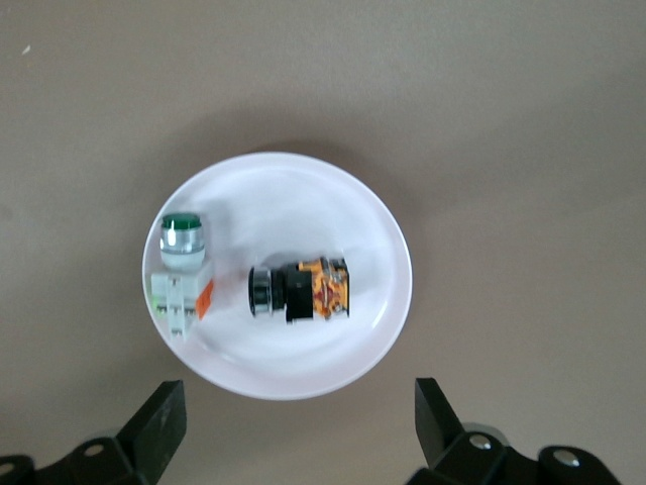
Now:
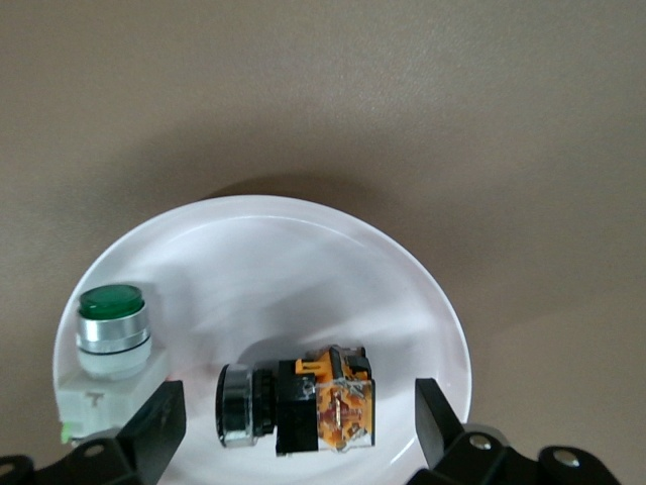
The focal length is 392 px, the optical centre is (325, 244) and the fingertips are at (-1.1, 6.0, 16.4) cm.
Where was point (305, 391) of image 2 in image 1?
[305, 281]
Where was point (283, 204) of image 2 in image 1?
[291, 159]
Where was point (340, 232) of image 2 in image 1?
[330, 180]
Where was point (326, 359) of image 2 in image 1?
[318, 262]
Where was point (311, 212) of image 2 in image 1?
[310, 165]
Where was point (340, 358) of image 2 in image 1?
[327, 262]
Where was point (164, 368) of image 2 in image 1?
[211, 270]
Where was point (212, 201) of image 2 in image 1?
[246, 157]
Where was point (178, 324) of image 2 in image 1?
[220, 241]
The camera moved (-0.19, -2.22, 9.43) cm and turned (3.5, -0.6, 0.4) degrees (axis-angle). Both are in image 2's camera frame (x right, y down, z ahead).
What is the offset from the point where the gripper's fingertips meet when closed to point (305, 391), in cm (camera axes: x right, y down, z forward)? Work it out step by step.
Same point in image 1: (305, 281)
Lens distortion: small
Corrected for the turn = (305, 281) rotated by (-3.5, 0.6, -0.4) degrees = (309, 305)
Shift in y = 305 - 391 = -86 px
Pixels from centre = 305 - 244 = 61 px
Depth = (focal length * move down - pixels from centre * move ahead) / shift = (392 * (-2.22) - 61 * 9.43) / (-86) = (-870.24 - 575.23) / (-86) = -1445.47 / (-86) = 16.8 cm
Right of the camera = (x - centre x) * depth / focal length = (305 - 325) * 16.8 / 392 = -0.9 cm
Down from the camera = (y - centre y) * depth / focal length = (391 - 244) * 16.8 / 392 = 6.3 cm
From the fingertips = (right, down, depth) - fingertips = (-0.9, 6.3, 16.8) - (-1.1, 6.0, 16.4) = (0.2, 0.3, 0.4) cm
Between the fingers? yes
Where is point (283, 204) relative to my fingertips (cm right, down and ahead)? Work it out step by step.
Same point in image 1: (291, 159)
Lens distortion: small
Corrected for the turn = (291, 159) rotated by (-3.5, 0.6, -0.4) degrees = (295, 184)
Shift in y = 184 - 204 = -20 px
Pixels from centre = 184 - 244 = -60 px
Depth = (focal length * move down - pixels from centre * move ahead) / shift = (392 * (-2.22) - (-60) * 9.43) / (-20) = (-870.24 - (-565.8)) / (-20) = -304.44 / (-20) = 15.2 cm
Right of the camera = (x - centre x) * depth / focal length = (283 - 325) * 15.2 / 392 = -1.6 cm
Down from the camera = (y - centre y) * depth / focal length = (204 - 244) * 15.2 / 392 = -1.6 cm
From the fingertips = (right, down, depth) - fingertips = (-1.6, -1.6, 15.2) - (-1.1, 6.0, 16.4) = (-0.5, -7.6, -1.2) cm
Between the fingers? no
